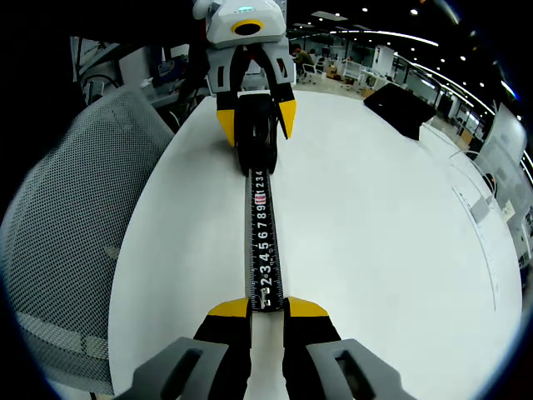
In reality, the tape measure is 22 mm wide.
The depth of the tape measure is 127 mm.
